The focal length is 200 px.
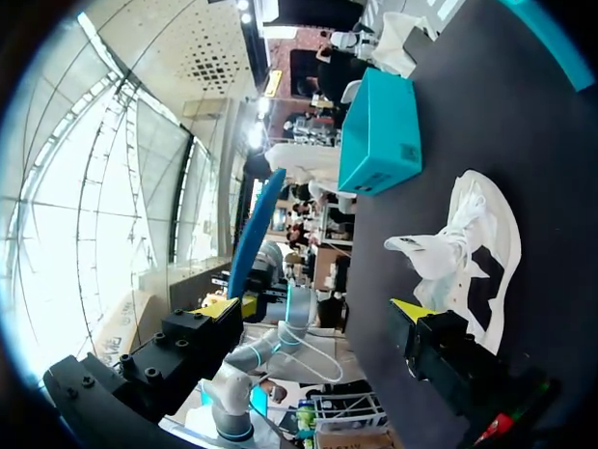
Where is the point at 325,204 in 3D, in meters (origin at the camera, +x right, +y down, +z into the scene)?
(0.371, -0.286, 2.831)

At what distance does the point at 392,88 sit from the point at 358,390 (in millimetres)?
2817

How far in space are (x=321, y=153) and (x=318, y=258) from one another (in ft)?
5.424

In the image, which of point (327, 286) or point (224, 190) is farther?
point (224, 190)

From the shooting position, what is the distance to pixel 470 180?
7.63 inches

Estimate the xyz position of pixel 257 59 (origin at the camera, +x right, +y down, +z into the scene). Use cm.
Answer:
(-127.2, -456.4, 417.2)

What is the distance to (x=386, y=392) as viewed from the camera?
0.369 m

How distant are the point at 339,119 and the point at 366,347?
5.185 metres

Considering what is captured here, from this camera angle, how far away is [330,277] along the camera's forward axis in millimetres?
2748

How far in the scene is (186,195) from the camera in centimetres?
525.8

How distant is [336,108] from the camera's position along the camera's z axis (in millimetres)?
4616

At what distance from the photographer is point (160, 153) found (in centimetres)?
416.2

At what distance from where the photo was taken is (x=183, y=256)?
5.376 metres

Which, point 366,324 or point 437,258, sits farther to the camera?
point 366,324

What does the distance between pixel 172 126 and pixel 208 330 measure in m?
6.210

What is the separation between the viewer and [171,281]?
15.403 ft

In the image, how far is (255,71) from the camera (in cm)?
468.8

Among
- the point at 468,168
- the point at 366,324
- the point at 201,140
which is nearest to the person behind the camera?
the point at 468,168

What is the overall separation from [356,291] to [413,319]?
2.640 feet

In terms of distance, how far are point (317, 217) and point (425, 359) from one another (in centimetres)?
291.2

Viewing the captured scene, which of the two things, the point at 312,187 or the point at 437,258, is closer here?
the point at 437,258

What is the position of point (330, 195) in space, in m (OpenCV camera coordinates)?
(0.448, -0.417, 2.876)

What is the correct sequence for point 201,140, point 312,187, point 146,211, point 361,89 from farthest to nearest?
1. point 201,140
2. point 146,211
3. point 312,187
4. point 361,89
